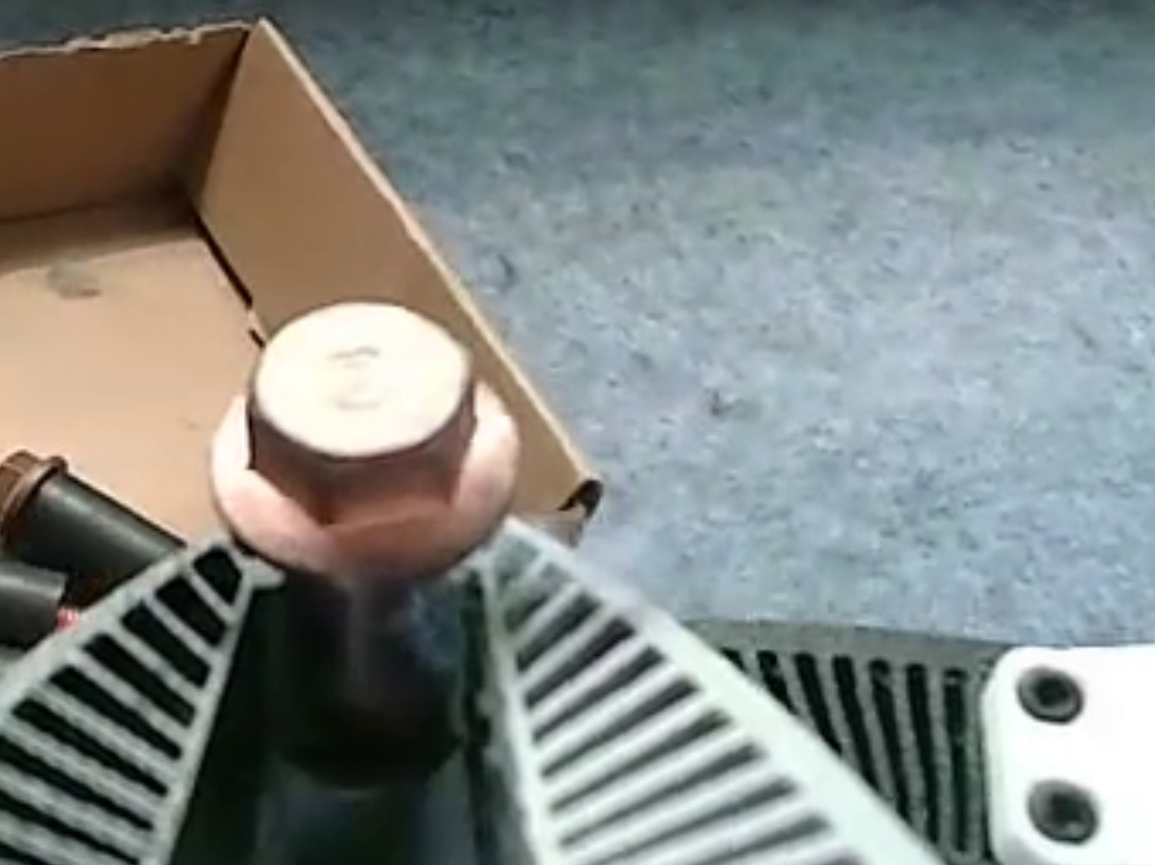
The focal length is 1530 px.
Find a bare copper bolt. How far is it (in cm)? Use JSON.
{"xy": [362, 461], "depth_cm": 10.3}
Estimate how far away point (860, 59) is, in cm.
51.6
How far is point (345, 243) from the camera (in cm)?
34.3
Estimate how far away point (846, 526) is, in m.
0.36
